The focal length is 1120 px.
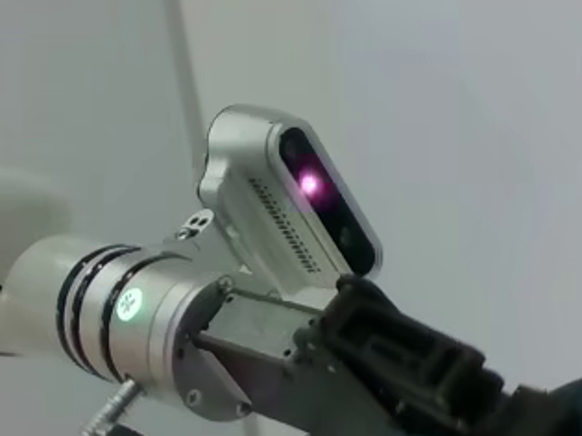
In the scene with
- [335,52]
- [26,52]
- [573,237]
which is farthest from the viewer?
[26,52]

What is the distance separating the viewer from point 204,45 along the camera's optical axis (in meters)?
1.26

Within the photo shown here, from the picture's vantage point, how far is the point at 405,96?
89.2 cm

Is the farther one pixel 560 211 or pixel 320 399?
pixel 560 211

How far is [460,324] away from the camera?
87.3 centimetres

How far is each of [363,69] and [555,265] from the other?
0.27m

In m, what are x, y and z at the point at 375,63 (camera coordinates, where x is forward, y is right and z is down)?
(0.925, 0.069, -0.125)

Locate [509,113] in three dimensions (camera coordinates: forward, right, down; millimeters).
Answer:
(781, 149, -71)

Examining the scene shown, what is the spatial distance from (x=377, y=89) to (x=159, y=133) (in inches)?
18.38

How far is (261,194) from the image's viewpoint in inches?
20.73

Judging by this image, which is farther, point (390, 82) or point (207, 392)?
point (390, 82)

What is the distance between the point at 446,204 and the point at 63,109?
604 mm

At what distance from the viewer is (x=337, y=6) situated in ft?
3.17

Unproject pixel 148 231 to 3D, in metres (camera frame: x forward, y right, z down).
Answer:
(1.330, -0.170, 0.016)

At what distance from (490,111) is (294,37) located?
298mm

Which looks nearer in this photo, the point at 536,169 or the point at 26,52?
the point at 536,169

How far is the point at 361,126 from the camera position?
0.96 meters

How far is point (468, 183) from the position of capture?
2.740 ft

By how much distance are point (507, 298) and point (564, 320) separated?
6.0 centimetres

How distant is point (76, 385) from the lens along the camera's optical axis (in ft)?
4.30

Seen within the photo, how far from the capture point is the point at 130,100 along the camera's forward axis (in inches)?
52.33

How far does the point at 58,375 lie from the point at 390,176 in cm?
56.5

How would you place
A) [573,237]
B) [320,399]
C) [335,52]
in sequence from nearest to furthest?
1. [320,399]
2. [573,237]
3. [335,52]
